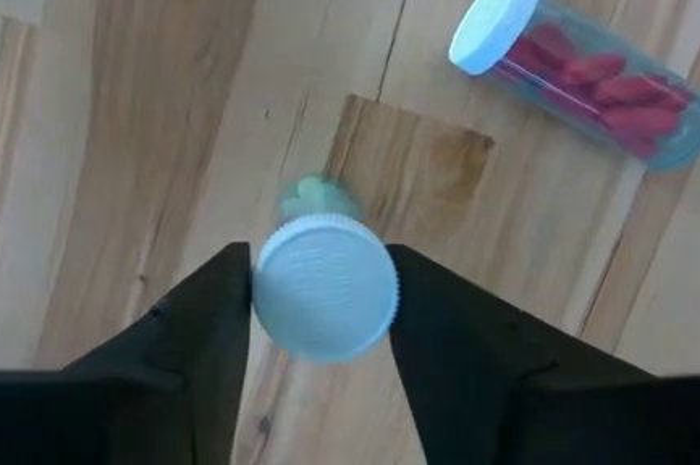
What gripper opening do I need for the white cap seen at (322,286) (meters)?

approx. 0.025 m

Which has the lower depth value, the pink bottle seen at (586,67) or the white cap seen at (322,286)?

the white cap

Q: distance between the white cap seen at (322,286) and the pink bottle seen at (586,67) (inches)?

approx. 3.9 in

